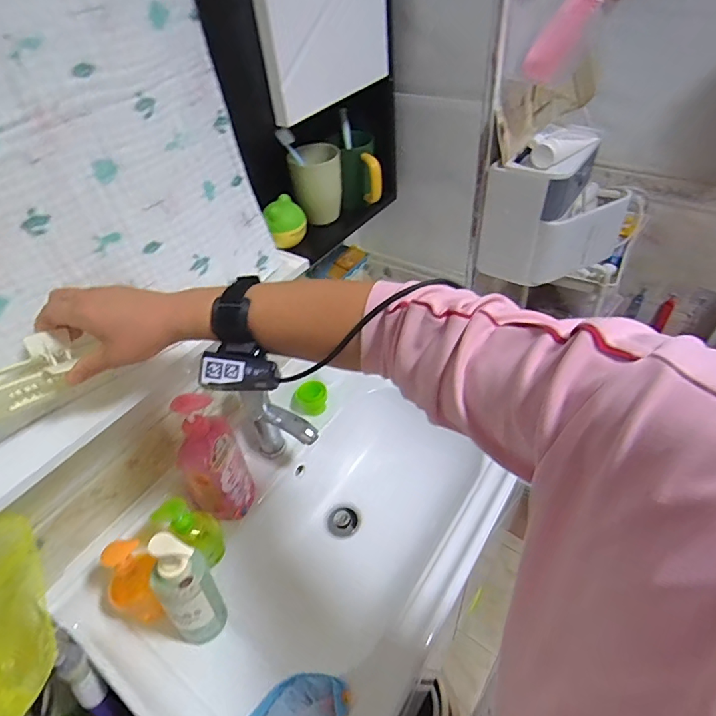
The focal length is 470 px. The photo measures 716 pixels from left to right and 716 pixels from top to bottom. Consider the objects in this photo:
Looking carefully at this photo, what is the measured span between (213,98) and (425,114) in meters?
0.34

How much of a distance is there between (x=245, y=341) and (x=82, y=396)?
0.25 m

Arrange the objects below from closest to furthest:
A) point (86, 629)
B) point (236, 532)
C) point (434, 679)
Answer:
1. point (86, 629)
2. point (236, 532)
3. point (434, 679)

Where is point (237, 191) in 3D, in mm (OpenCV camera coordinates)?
(-159, -219, 613)

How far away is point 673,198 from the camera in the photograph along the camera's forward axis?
3.816 feet

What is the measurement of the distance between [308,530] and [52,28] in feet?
2.68

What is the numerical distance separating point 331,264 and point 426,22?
0.41 meters

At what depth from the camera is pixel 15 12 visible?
38.2 cm

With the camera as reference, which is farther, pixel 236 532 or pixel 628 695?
pixel 236 532

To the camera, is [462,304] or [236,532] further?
[236,532]

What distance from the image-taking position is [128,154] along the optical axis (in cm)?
48.4

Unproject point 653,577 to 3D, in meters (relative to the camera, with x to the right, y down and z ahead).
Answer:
(0.136, 0.101, 0.214)

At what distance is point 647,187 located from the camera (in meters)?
1.18

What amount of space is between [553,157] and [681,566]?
0.65 metres

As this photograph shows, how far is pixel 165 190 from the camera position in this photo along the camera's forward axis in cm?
52.8

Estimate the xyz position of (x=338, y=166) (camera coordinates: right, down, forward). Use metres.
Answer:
(-0.030, -0.292, 0.707)

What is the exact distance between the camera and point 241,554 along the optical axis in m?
0.85

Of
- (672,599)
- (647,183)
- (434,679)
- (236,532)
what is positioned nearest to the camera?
(672,599)

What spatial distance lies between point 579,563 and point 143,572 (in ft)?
1.90

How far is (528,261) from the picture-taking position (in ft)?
2.79

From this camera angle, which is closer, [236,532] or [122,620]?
[122,620]

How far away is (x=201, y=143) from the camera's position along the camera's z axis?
0.56 metres

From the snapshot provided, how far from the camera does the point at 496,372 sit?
0.31 metres
